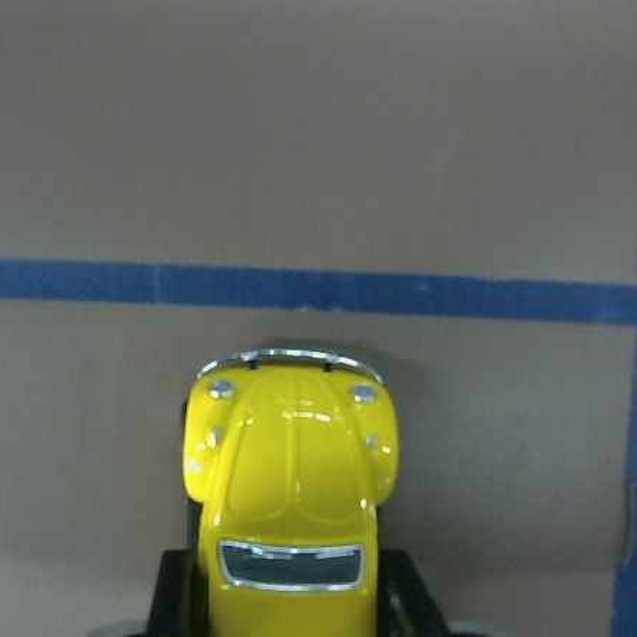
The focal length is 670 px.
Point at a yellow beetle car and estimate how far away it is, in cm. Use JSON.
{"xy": [290, 448], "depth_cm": 13.6}
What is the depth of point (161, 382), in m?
0.169
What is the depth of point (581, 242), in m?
0.165
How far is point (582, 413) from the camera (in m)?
0.169
